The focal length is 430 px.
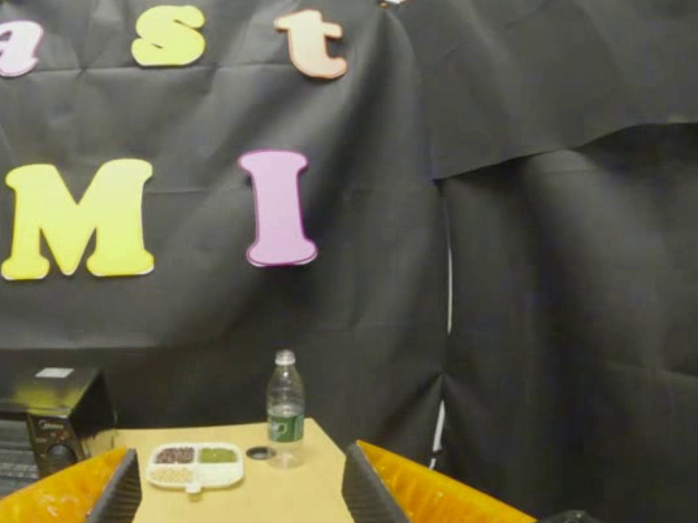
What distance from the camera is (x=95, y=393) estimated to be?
19.07 inches

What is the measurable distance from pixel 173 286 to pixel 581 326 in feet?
2.692

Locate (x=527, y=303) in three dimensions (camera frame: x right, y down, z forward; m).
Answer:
(0.376, 0.088, 0.808)

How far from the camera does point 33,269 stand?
0.692 meters

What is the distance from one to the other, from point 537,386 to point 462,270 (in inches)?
14.71

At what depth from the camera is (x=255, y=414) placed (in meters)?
0.860

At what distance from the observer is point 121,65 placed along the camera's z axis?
83.5cm

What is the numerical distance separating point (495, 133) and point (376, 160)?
323mm

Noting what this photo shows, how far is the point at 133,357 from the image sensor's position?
76.5 cm

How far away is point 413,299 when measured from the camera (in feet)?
3.373

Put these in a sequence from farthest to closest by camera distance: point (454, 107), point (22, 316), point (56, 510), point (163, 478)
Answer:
point (454, 107)
point (22, 316)
point (163, 478)
point (56, 510)

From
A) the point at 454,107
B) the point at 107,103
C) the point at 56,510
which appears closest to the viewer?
the point at 56,510

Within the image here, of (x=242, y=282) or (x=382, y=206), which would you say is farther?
(x=382, y=206)

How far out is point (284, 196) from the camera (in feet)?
3.059

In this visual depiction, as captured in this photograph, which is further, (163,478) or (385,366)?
(385,366)

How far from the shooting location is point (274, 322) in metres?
0.900

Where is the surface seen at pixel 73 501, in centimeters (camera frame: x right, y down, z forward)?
(-7.3, 7.9, 8.0)

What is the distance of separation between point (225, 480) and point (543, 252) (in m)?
0.731

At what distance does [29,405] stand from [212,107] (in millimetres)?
844

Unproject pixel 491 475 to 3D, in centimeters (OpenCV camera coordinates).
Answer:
(36.8, 53.4, 80.8)

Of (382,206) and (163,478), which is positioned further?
(382,206)

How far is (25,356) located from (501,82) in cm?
125.9

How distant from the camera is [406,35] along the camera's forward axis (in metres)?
1.146
